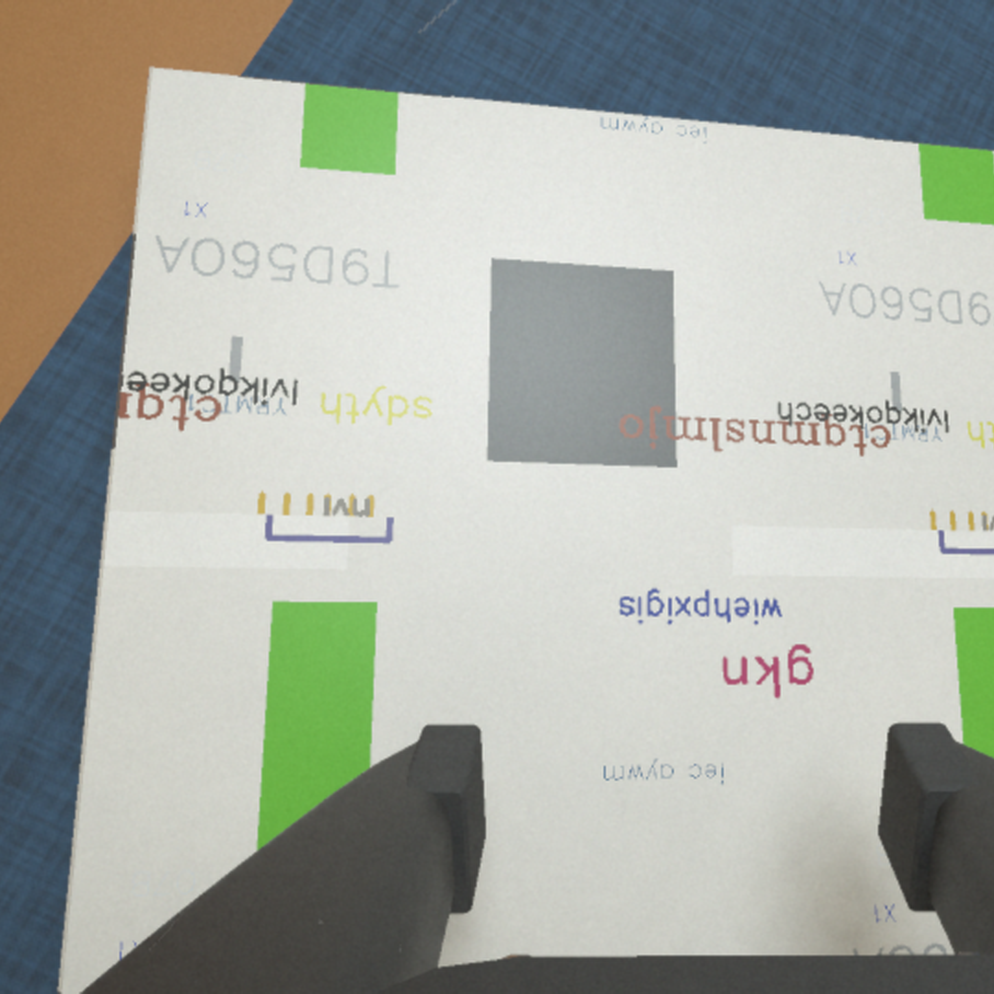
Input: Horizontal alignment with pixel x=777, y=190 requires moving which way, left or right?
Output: My answer: right.
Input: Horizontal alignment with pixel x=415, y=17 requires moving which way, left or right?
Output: My answer: left.
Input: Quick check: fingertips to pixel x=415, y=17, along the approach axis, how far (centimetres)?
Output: 10.6 centimetres along the approach axis.
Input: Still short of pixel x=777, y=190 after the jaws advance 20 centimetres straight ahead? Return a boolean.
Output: false
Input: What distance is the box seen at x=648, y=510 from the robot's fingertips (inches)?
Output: My estimate: 1.9 inches.
